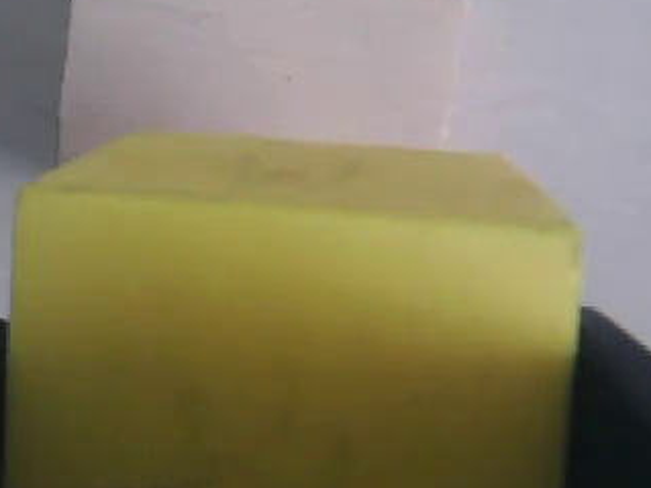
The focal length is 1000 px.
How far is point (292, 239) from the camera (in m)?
0.10
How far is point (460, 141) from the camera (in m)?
0.28
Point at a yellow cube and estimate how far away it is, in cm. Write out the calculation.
Position in the image: (292, 358)
Opposite edges: (10, 384), (565, 399)
Size in the image = sqrt((565 - 10)^2 + (399 - 384)^2) = 555 px
Real size ≈ 5.4 cm
Distance from the camera = focal length * real size / size in the image = 1000 * 5.4 / 555 = 9.7 cm
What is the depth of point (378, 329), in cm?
9.7
